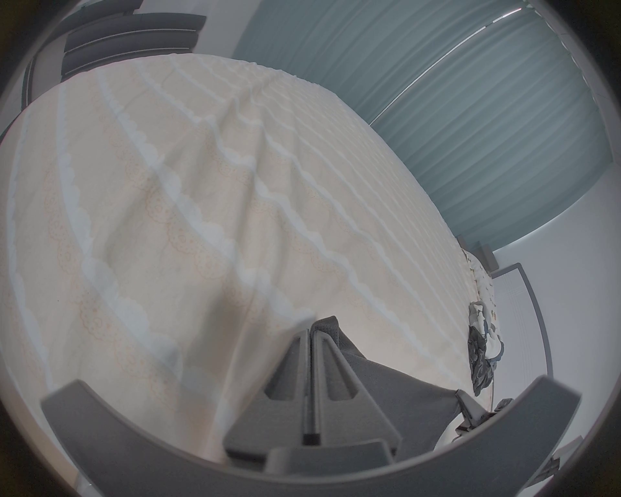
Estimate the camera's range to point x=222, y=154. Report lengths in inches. 5.6 in
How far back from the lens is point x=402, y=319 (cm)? 20.2 cm
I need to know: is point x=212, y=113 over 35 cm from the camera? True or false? False
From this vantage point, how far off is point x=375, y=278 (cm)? 20.2 cm
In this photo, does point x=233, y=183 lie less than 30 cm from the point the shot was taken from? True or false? True
